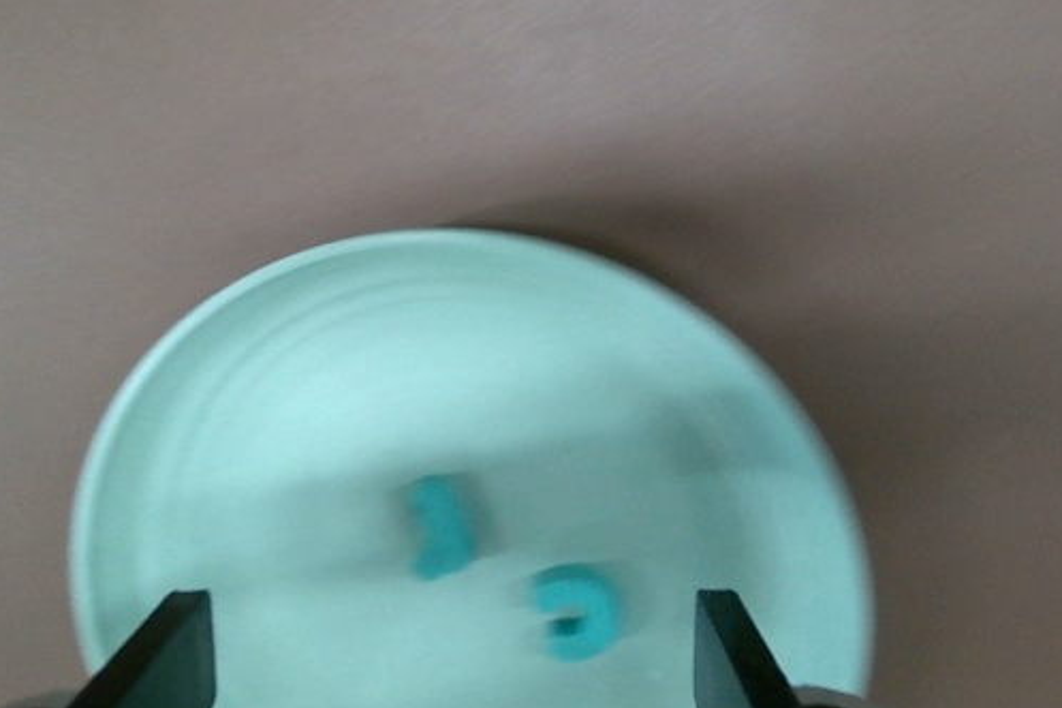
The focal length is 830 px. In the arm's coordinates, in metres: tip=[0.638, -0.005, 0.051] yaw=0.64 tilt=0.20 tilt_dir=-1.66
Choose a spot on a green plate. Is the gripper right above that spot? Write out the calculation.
Green plate: pixel (291, 394)
Going straight down, the gripper lands at: (494, 491)
Error right in the image ≈ -0.052 m
Error up in the image ≈ 0.025 m
Image right, in the arm's axes = (cos(yaw), sin(yaw)) = (cos(0.64), sin(0.64)) = (0.802, 0.597)
Image up, in the arm's axes = (-sin(yaw), cos(yaw)) = (-0.597, 0.802)
Move = error right * image right + error up * image up = -0.052 * (0.802, 0.597) + 0.025 * (-0.597, 0.802) = (-0.057, -0.011) m
Target = tip + move = (0.638, -0.005) + (-0.057, -0.011) = (0.581, -0.016) m
Distance to move = sqrt((-0.057)^2 + (-0.011)^2) = 0.058 m
Lined up (within 0.02 m)? 0.058 >= 0.02, so no
